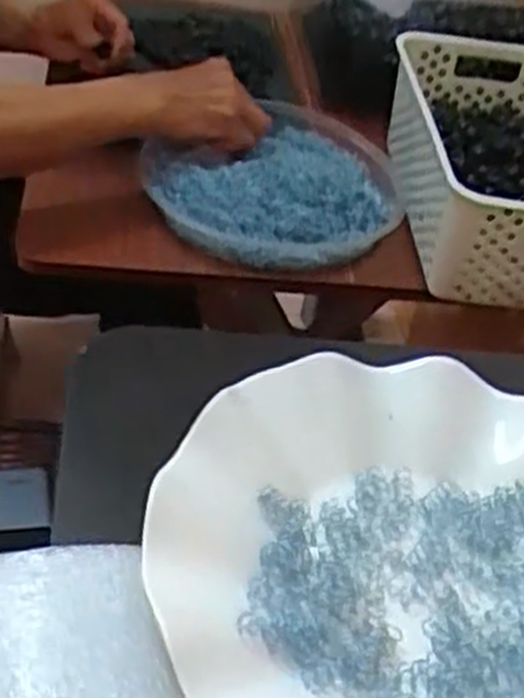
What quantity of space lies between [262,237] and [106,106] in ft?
0.55

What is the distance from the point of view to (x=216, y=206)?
803 millimetres

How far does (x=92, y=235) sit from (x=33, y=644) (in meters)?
0.52

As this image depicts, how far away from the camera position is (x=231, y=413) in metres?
0.34

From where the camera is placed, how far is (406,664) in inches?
10.96

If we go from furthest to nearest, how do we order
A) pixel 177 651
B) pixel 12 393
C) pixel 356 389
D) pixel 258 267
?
pixel 12 393 → pixel 258 267 → pixel 356 389 → pixel 177 651

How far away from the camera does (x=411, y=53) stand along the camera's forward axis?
985 millimetres

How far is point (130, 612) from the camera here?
28.4 cm

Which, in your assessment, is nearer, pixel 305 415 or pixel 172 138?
pixel 305 415

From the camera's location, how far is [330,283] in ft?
2.69

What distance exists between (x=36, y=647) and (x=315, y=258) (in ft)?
1.86

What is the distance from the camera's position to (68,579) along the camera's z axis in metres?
0.29

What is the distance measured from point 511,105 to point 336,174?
272 millimetres

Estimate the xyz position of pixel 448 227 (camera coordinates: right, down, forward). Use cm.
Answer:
(15.2, -9.9, 77.2)

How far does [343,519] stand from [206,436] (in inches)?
2.16

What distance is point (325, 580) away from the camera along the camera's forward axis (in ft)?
0.97

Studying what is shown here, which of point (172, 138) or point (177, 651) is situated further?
point (172, 138)

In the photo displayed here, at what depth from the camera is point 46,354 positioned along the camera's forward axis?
4.490 feet

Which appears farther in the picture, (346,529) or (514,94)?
(514,94)

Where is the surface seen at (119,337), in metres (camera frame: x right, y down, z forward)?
(-0.060, -0.005, 0.392)

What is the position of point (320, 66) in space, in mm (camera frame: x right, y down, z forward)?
(69, -335, 1126)

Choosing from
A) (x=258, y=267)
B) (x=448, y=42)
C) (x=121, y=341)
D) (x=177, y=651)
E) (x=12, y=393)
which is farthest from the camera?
(x=12, y=393)

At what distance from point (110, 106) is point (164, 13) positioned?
34.3cm
